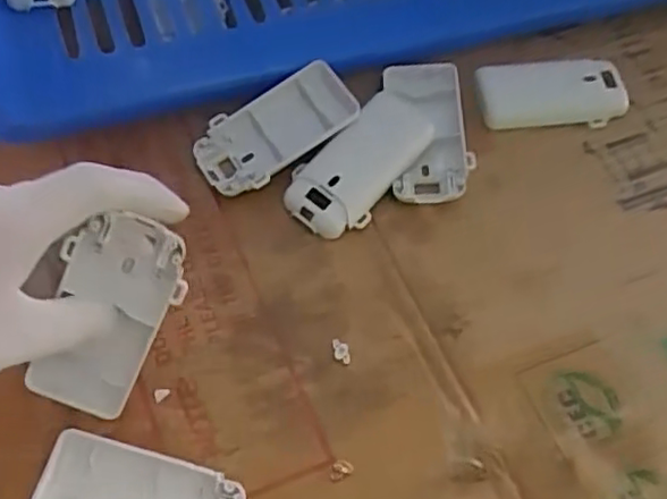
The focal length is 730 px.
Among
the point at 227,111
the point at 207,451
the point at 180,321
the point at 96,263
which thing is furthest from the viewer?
the point at 227,111

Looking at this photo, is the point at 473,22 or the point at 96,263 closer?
the point at 96,263

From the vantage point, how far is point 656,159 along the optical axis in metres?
0.463

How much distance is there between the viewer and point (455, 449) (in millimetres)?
363

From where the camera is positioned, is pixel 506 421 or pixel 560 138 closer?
pixel 506 421

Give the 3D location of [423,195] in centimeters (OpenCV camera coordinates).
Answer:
(5.2, -3.1, 42.8)

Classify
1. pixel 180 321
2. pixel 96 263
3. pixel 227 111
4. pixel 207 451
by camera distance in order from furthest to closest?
pixel 227 111
pixel 180 321
pixel 207 451
pixel 96 263

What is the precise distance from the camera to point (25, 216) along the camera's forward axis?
0.277 metres

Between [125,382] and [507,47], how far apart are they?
325 millimetres

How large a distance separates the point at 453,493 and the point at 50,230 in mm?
222

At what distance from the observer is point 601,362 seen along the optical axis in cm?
38.7

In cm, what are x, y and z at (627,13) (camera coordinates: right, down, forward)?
(19.3, -15.6, 49.9)

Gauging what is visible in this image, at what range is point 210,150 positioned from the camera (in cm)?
42.8

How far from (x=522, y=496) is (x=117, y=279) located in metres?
0.215

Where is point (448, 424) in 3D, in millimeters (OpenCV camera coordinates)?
(58, 89, 369)

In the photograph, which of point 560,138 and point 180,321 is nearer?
point 180,321

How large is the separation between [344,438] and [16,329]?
0.168m

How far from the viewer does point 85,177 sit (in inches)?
11.40

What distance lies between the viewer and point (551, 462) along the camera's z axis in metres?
0.359

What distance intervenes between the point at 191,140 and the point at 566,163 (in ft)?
0.748

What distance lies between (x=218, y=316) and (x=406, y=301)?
0.103 meters

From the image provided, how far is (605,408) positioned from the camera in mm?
374

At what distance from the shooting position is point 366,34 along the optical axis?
0.449 meters
